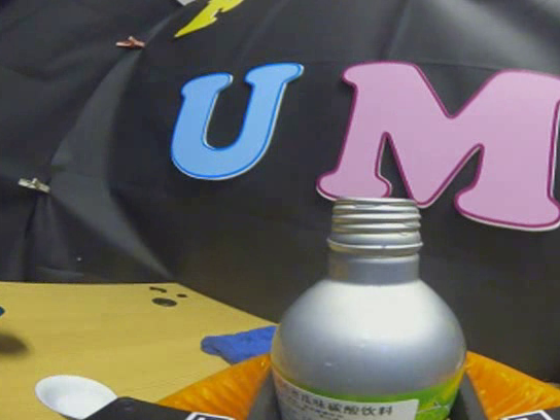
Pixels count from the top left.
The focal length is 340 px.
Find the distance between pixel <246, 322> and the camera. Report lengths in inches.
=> Looks like 24.8 inches.
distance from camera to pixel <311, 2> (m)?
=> I'd say 0.603 meters.
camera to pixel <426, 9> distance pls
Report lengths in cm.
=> About 47.1 centimeters from the camera.
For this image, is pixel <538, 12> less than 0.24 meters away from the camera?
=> no
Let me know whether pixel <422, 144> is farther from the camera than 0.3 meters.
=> yes
